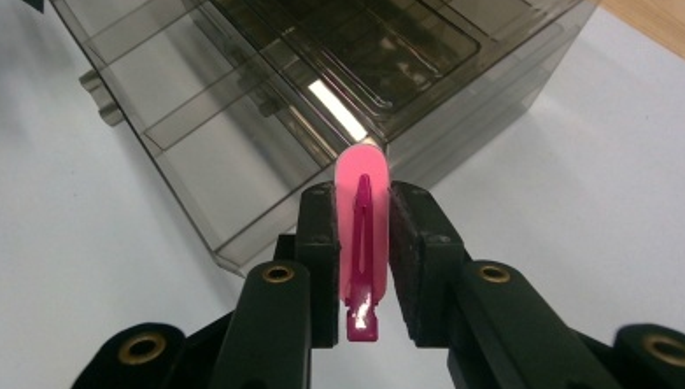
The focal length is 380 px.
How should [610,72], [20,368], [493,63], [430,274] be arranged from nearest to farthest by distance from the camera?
[430,274]
[493,63]
[20,368]
[610,72]

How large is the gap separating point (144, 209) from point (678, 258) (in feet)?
1.042

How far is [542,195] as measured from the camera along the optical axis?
23.2cm

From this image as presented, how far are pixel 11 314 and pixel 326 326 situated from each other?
0.823ft

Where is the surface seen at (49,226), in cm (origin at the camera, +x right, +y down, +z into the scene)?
(-19.5, 2.2, 24.6)

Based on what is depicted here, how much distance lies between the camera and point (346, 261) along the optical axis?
97 mm

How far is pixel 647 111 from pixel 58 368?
391 mm

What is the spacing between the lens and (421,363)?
0.200 metres

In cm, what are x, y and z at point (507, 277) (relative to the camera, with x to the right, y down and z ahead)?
(3.0, 1.5, 7.1)

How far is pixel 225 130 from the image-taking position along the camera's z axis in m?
0.267

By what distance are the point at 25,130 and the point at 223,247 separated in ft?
0.843

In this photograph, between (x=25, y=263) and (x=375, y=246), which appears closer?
(x=375, y=246)

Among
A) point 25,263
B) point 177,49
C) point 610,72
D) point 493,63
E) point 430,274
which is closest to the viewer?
point 430,274

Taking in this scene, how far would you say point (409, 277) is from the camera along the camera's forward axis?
8.2 cm

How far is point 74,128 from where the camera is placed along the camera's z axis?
27.7 centimetres

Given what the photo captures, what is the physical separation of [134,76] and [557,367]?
0.330 metres

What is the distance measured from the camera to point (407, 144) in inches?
5.90

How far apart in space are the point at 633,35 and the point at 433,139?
0.217m

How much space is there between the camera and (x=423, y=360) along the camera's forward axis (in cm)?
20.1

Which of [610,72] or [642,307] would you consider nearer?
[642,307]

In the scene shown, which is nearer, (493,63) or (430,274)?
(430,274)

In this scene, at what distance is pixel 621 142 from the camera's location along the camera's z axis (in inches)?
9.53

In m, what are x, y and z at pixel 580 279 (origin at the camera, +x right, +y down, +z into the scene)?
(0.131, 0.047, 0.211)
